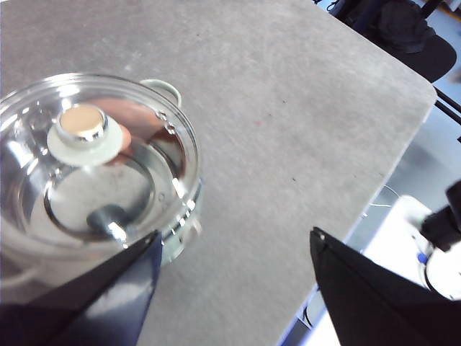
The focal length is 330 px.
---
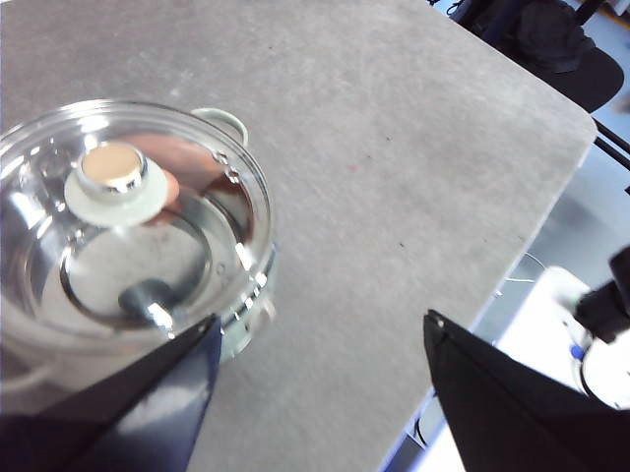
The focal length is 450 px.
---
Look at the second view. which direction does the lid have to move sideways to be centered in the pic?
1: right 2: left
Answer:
1: right
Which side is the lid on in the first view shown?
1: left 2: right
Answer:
1: left
